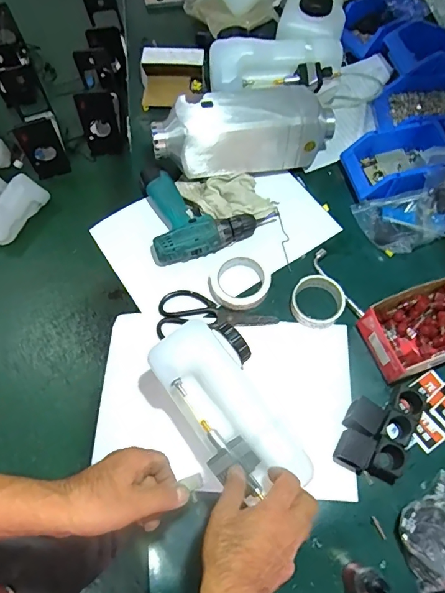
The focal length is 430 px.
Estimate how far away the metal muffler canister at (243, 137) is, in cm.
83.2
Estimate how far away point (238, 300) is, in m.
0.736
